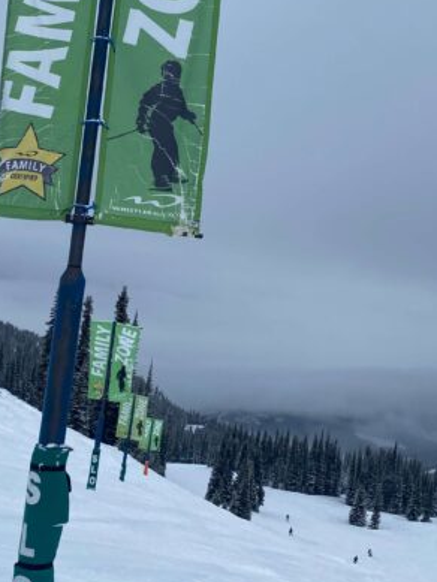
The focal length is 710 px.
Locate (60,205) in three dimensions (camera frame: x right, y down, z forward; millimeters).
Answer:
(-1403, -757, 6184)

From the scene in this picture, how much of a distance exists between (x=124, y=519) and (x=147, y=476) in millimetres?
16095

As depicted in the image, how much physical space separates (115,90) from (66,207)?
1.14 m

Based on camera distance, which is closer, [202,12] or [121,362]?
[202,12]

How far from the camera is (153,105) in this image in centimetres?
625

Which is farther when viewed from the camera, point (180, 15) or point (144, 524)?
point (144, 524)

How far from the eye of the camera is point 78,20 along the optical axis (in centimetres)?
634

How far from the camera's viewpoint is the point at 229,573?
11.4 metres

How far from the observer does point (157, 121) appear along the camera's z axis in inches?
246

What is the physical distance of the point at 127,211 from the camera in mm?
6152

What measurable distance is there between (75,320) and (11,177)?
58.3 inches

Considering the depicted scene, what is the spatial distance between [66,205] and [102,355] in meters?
22.4

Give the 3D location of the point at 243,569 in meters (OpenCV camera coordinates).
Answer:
(0.40, 4.75, 12.23)

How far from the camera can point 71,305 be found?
5.93 meters

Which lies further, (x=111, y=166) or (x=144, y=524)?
(x=144, y=524)

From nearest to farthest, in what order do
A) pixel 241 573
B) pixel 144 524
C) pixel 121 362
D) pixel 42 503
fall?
pixel 42 503
pixel 241 573
pixel 144 524
pixel 121 362

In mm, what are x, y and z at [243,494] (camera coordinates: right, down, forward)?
(2501, 21421, 75370)

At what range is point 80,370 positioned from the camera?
59.9m

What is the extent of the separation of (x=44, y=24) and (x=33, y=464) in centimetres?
393

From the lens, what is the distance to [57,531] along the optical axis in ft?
18.1

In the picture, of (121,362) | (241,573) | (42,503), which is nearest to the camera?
(42,503)

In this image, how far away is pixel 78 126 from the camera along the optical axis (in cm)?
625

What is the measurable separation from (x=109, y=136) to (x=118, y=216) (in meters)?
0.72
